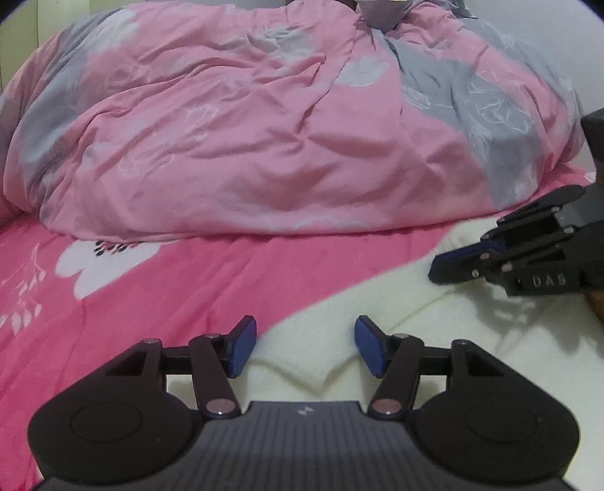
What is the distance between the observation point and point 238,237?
244mm

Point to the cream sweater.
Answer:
(377, 314)

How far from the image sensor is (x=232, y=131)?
0.257m

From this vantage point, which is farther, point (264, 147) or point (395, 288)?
point (264, 147)

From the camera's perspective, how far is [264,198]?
0.236m

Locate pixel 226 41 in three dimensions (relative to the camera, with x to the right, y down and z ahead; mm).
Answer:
(-129, -364, 353)

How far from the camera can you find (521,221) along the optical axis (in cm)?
16.0

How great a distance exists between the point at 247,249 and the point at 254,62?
13.00 inches

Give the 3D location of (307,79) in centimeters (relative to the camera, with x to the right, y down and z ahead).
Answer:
(0.5, -23.2, 31.0)

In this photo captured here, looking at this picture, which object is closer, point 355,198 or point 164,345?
point 164,345

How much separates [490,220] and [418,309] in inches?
4.98

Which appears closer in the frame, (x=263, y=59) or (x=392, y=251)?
(x=392, y=251)

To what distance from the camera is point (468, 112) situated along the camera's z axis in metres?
0.247

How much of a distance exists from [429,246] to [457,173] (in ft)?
0.264

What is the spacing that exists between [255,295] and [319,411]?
0.136 metres

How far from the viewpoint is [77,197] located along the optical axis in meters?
0.271

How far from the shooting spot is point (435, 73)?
288 mm

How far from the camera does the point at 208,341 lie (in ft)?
0.320
